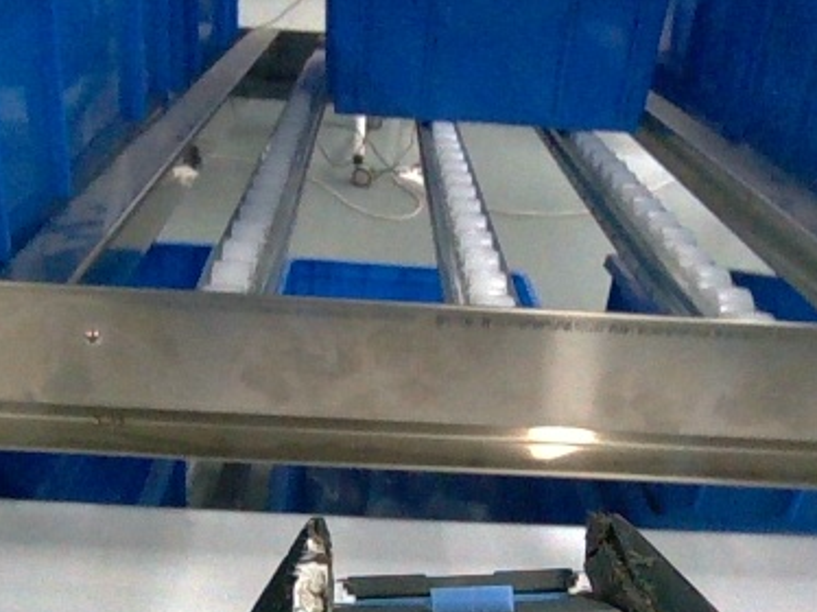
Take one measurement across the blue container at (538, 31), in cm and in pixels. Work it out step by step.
Real span ≈ 31.5 cm
Endpoints: (328, 19), (657, 39)
Span in pixels = √((657 - 328)² + (39 - 19)²) = 330 px
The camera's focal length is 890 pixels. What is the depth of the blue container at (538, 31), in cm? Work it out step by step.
Distance from the camera = focal length · real span / span in pixels = 890 · 31.5 / 330 = 85.0 cm
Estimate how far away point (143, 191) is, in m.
0.581
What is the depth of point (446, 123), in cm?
89.2
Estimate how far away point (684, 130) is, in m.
0.848
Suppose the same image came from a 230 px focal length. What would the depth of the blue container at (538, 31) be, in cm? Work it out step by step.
Distance from the camera = focal length · real span / span in pixels = 230 · 31.5 / 330 = 22.0 cm
